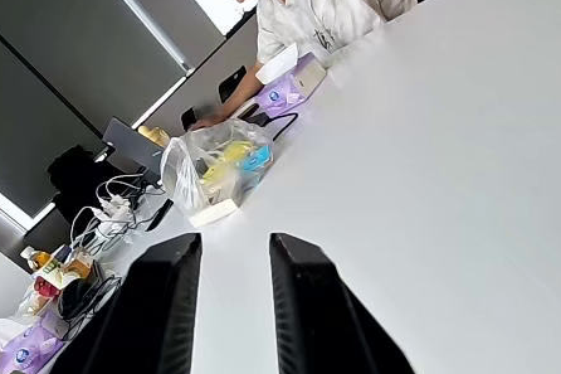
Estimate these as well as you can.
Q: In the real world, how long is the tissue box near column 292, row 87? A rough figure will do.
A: Around 150 millimeters.
